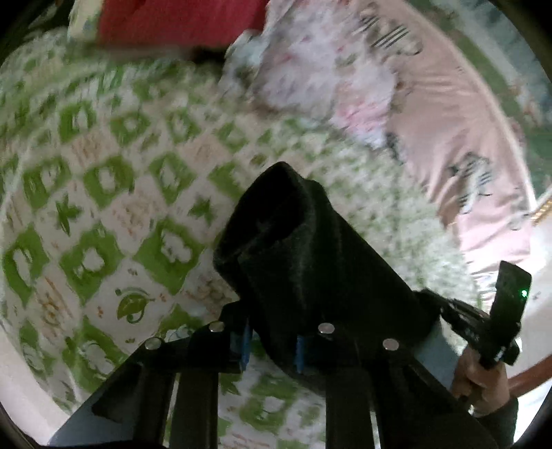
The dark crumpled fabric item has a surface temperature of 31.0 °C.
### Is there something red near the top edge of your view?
Yes, there is something red near the top edge.

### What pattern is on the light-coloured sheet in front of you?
It has a printed pattern of green leaves and small flowers.

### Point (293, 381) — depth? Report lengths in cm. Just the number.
13.9

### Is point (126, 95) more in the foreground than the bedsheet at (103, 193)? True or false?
False.

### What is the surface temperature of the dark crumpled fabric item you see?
31.0 °C

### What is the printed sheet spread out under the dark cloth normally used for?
Covering a bed

